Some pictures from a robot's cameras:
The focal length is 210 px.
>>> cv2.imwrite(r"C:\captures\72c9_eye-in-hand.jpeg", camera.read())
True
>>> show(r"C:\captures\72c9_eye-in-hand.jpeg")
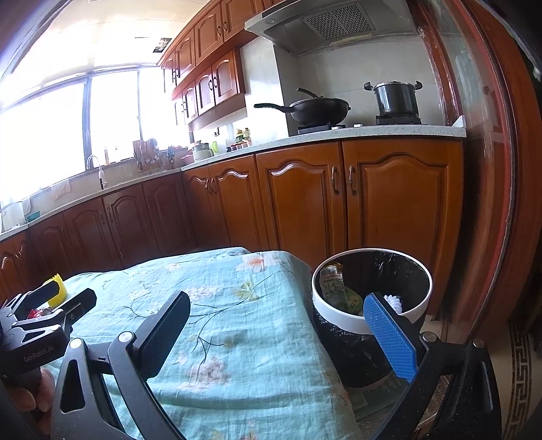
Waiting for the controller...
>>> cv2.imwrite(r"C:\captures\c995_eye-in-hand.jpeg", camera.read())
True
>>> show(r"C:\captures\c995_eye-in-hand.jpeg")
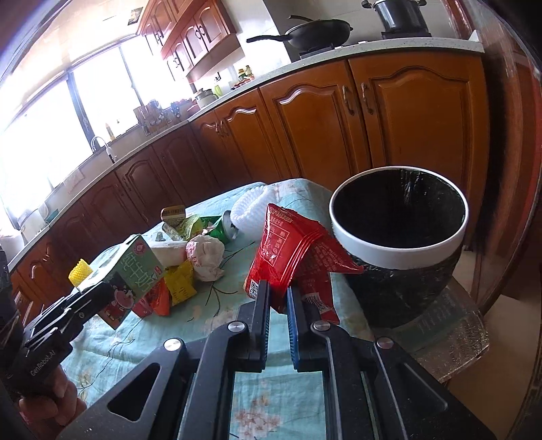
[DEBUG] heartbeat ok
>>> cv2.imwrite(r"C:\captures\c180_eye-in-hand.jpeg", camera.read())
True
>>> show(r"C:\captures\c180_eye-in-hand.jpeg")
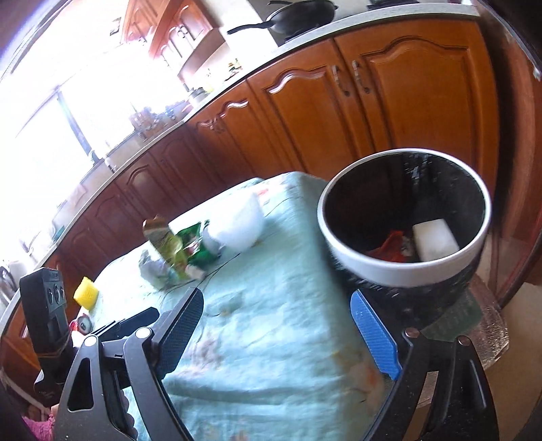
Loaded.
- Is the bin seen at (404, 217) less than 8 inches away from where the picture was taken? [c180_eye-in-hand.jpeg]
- no
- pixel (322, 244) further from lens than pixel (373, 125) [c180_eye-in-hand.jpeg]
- no
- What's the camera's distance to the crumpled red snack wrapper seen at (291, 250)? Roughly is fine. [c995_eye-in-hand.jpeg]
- 4 inches
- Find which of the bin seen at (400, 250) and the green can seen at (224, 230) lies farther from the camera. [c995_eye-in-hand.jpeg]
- the green can
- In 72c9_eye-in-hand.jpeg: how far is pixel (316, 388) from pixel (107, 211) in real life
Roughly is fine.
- 64 inches
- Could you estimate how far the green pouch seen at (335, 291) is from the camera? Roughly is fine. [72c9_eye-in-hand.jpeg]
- 13 inches
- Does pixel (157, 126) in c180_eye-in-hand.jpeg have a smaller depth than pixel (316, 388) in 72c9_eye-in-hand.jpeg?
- no
